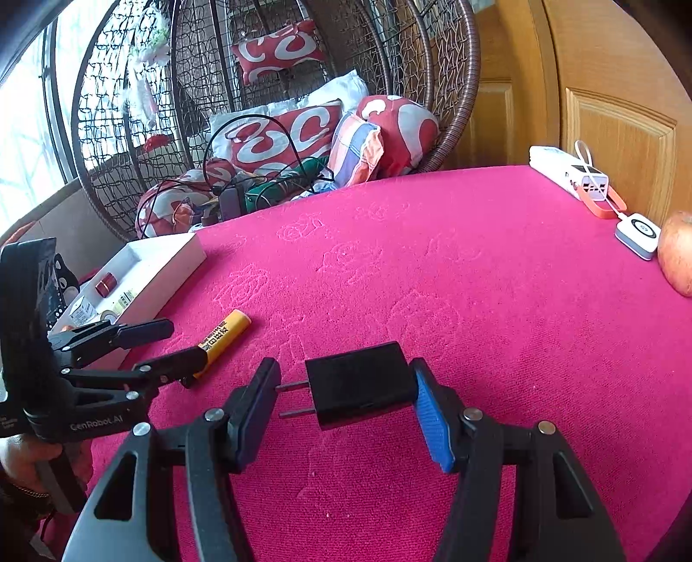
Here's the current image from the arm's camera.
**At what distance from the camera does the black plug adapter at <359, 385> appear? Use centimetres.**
10.0 centimeters.

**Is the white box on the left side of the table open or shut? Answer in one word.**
Open

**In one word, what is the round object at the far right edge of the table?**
Fruit

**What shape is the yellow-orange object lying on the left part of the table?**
A slim cylinder

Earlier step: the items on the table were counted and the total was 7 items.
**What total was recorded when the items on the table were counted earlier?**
The recorded total was 7 items.

